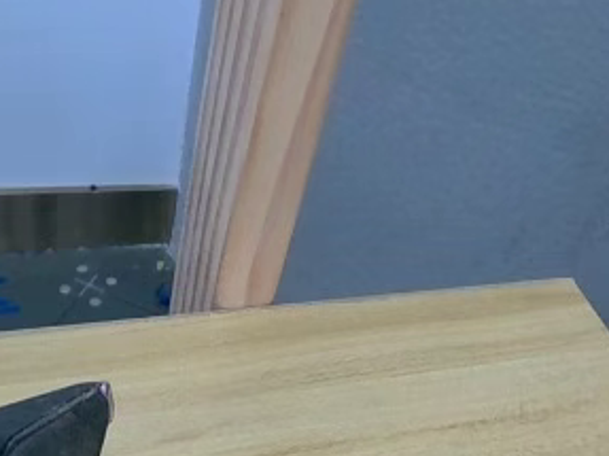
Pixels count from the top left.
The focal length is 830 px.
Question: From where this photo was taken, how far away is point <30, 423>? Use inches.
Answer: 3.3 inches

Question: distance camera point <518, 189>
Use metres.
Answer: 0.575 metres

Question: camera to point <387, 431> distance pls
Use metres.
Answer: 0.221 metres

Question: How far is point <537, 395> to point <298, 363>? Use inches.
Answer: 2.8 inches

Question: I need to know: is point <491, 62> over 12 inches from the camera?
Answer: yes

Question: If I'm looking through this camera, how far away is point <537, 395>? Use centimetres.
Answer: 23.8 centimetres

